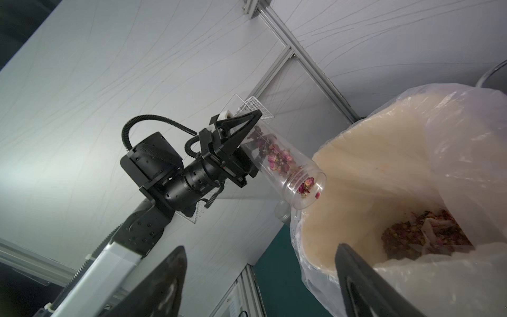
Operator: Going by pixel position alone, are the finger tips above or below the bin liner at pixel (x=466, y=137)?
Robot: Below
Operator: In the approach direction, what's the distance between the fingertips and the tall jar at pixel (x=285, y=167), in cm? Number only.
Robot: 14.2
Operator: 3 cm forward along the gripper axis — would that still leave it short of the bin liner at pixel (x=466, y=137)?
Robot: Yes
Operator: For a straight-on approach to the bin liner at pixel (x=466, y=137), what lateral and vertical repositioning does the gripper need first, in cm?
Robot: 16.0 right, then 3.7 up
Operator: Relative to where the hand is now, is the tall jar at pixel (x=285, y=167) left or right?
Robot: right
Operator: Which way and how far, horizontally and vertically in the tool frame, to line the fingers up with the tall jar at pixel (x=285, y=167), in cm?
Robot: 3.2 right, then 3.2 down
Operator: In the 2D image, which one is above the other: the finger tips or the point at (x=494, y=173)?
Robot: The point at (x=494, y=173)
